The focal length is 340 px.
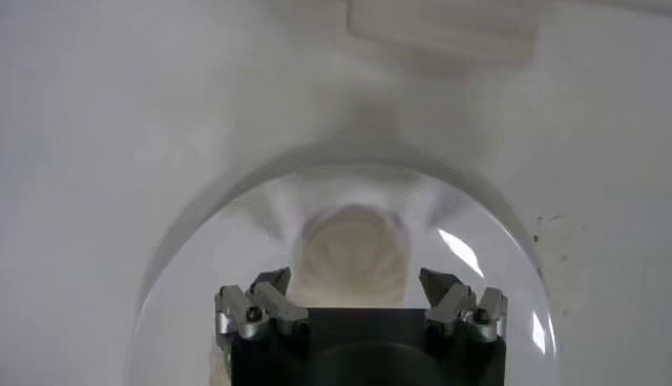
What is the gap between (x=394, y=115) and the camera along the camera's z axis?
26.4 centimetres

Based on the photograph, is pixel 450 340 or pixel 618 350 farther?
pixel 618 350

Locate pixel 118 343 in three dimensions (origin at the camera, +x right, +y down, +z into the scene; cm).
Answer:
(-15.8, 10.6, 24.2)

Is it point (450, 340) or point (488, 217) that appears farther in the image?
point (488, 217)

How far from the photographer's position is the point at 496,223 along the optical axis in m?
0.248

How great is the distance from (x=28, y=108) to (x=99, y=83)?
1.90 inches

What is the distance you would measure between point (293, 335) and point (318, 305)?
0.355ft

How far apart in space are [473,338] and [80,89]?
28.7cm

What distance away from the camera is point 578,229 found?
0.938 feet

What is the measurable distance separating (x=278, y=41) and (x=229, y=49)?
3.6 cm

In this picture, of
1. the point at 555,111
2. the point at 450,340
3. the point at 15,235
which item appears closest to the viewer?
the point at 450,340

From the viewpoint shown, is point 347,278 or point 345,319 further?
point 347,278

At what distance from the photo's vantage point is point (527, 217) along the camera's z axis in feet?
0.917

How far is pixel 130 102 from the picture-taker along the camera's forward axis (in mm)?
240

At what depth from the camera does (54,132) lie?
0.235 meters

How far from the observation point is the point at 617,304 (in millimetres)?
292

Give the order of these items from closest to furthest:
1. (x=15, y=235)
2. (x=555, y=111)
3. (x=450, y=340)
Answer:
(x=450, y=340), (x=15, y=235), (x=555, y=111)

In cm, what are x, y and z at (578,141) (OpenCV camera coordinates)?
(19.8, -4.5, 28.4)

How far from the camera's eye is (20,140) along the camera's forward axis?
232 millimetres

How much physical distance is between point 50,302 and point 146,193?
99 millimetres

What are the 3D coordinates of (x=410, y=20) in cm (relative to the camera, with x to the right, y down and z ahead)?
(5.4, -13.4, 26.3)

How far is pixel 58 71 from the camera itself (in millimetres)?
234

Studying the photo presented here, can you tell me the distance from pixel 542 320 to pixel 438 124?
171mm
